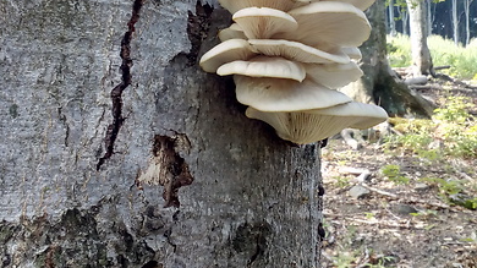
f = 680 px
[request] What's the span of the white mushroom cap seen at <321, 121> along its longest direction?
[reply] 0.112 m
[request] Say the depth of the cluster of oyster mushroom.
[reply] 0.565 m
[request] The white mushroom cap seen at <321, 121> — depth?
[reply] 0.549 m
